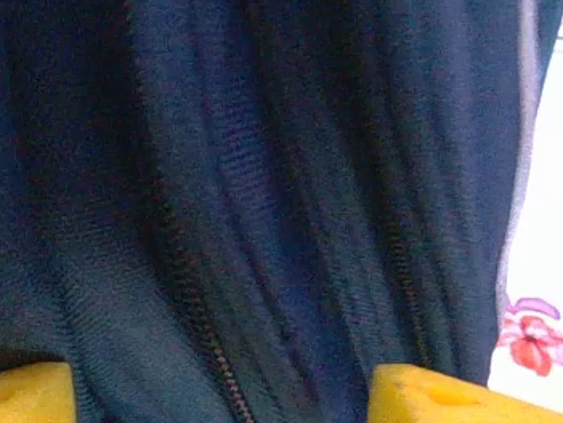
In the depth comparison of the spot at pixel (523,324) and the spot at pixel (106,244), the closer one is the spot at pixel (106,244).
Seen from the camera, the spot at pixel (113,60) lies at a depth of 0.072 m.
From the lens, the spot at pixel (32,311) is about 0.082 m away.
From the viewpoint of this photo, the spot at pixel (101,401) is 0.097 m away.
Between the spot at pixel (106,244) and the spot at pixel (85,170), the distance is 0.011 m.
The spot at pixel (85,170) sits 0.078 m from the camera.
As far as I can tell, the spot at pixel (42,402) is 0.079 m from the camera.
